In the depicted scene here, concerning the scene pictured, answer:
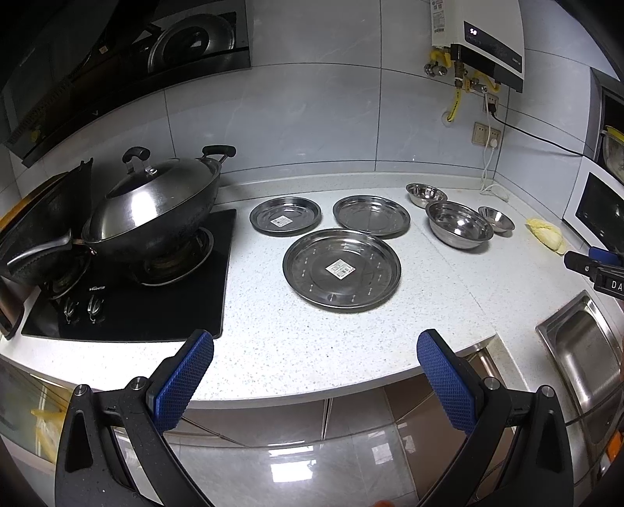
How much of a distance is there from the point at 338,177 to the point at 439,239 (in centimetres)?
35.8

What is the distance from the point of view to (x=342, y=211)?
61.9 centimetres

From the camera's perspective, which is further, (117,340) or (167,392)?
(117,340)

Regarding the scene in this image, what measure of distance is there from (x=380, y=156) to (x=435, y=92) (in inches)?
12.30

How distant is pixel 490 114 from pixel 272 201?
0.891 meters

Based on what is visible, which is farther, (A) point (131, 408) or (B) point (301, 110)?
(B) point (301, 110)

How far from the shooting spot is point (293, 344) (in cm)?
33.6

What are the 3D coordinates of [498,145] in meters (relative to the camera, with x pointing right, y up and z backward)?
(0.783, 0.494, -0.699)

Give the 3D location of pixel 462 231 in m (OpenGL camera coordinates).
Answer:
(0.401, 0.084, -0.556)

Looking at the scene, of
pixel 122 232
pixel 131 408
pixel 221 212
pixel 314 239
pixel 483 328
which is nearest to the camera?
pixel 131 408

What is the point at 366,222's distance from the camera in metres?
0.586

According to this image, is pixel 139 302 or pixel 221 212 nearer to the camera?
pixel 139 302

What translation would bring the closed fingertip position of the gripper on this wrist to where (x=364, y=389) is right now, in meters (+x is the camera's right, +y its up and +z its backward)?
(0.071, -0.138, -0.165)

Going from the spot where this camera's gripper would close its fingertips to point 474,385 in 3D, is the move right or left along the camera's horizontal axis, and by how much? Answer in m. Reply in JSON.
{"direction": "right", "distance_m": 0.056}

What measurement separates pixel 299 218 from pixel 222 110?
1.247 feet

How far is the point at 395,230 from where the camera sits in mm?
556

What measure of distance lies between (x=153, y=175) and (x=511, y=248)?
2.881 feet

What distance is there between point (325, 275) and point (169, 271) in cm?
32.1

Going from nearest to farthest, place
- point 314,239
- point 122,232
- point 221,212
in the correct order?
1. point 122,232
2. point 314,239
3. point 221,212

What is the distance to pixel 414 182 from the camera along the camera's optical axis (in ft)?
2.501

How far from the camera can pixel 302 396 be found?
278 mm

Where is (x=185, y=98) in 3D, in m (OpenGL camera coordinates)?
(-0.347, 0.448, -0.479)

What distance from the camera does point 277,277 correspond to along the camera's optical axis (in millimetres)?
442

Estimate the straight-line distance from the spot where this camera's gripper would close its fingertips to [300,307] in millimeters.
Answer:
262

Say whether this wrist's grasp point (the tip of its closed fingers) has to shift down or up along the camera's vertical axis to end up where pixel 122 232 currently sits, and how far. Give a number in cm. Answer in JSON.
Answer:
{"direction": "up", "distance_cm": 8.2}

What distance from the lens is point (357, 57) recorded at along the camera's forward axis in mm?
481

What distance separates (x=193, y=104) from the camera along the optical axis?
1.637ft
